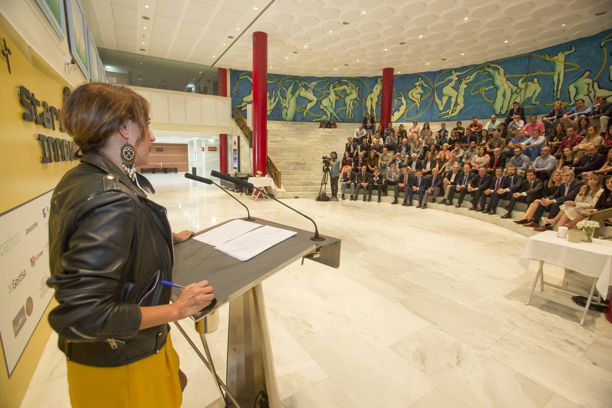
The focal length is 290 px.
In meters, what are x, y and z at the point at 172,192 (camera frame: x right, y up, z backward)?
(-4.46, 0.37, -9.50)

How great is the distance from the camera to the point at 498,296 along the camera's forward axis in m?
2.87

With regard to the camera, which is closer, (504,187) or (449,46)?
(504,187)

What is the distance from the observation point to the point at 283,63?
461 inches

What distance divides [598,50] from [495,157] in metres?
5.07

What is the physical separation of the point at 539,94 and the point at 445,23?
4627 mm

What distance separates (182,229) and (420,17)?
7881mm

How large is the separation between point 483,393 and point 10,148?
3024mm

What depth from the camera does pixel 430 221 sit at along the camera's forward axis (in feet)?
20.5

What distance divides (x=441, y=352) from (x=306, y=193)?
24.9 ft

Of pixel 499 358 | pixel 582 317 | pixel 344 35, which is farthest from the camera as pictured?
pixel 344 35

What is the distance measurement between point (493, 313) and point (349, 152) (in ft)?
26.4

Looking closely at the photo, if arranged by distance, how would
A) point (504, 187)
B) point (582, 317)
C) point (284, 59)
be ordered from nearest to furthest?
point (582, 317), point (504, 187), point (284, 59)

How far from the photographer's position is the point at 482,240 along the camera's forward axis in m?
4.87

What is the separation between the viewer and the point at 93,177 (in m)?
0.66

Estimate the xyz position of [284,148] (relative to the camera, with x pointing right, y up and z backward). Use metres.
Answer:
(-0.96, 2.42, -12.43)

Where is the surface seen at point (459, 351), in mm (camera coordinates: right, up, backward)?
(1090, -1045, -2027)

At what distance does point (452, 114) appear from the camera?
39.7 feet

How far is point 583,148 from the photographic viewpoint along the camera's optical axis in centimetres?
580

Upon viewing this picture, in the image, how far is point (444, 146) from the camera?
28.4ft

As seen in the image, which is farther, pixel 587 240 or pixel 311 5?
pixel 311 5

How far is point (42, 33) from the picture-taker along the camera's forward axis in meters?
2.32
